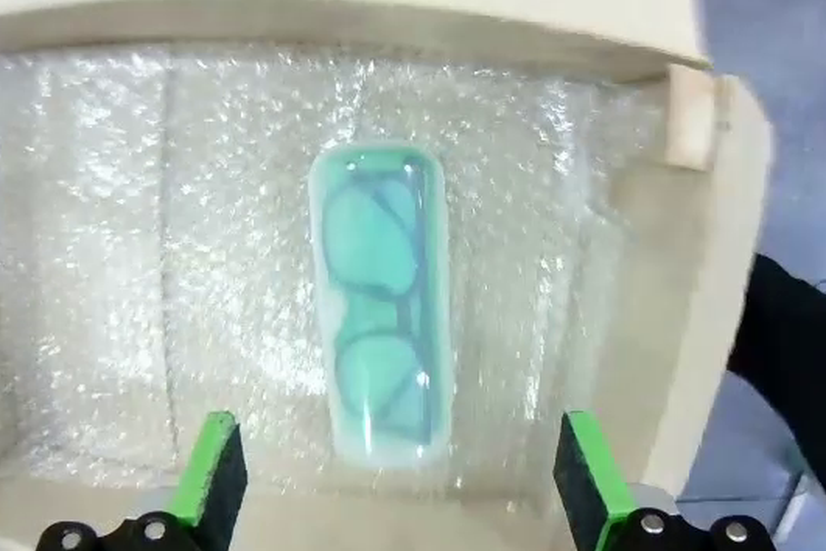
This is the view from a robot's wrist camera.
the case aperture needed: 60 millimetres.
